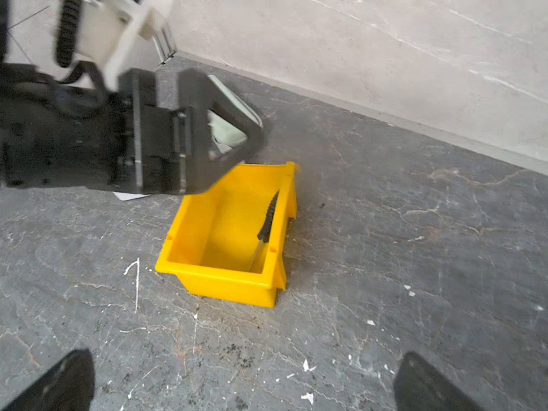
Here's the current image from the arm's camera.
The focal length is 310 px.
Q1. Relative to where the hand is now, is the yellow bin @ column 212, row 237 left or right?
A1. Left, that's it.

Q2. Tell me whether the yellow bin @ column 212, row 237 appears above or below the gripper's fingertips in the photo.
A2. The yellow bin @ column 212, row 237 appears above the gripper's fingertips in the photo.

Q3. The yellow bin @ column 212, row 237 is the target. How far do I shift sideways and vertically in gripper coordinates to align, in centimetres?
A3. The gripper should go 4.1 centimetres left and 15.7 centimetres down.

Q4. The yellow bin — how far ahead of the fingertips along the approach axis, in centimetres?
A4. Roughly 27.8 centimetres ahead of the tips.

